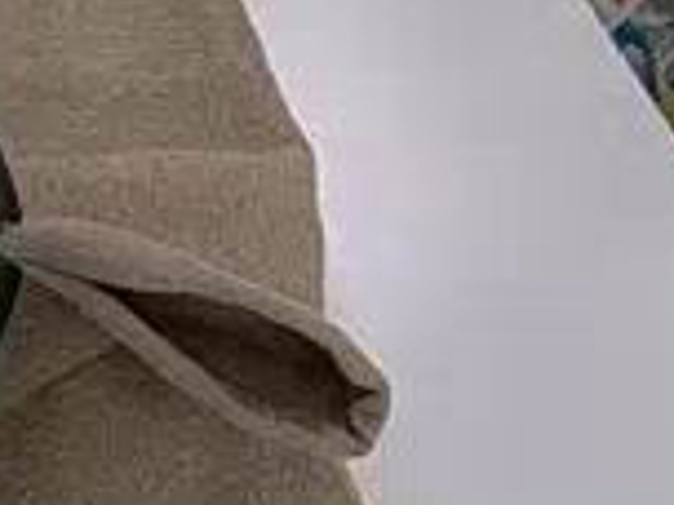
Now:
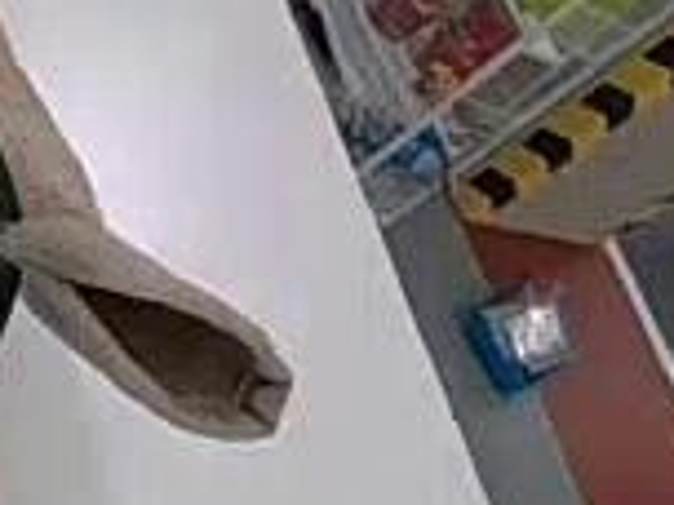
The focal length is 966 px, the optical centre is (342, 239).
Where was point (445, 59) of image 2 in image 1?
out of view
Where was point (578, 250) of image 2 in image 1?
out of view
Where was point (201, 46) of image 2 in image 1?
out of view
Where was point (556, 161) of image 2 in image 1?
out of view
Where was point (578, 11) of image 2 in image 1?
out of view
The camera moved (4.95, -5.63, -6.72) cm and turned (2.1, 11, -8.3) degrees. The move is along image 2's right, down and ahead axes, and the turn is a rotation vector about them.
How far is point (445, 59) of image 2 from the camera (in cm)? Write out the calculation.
In image 1: out of view, so can't triangulate
Estimated depth ≈ 192.8 cm
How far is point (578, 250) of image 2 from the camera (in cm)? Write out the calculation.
In image 1: out of view, so can't triangulate
Estimated depth ≈ 324.8 cm
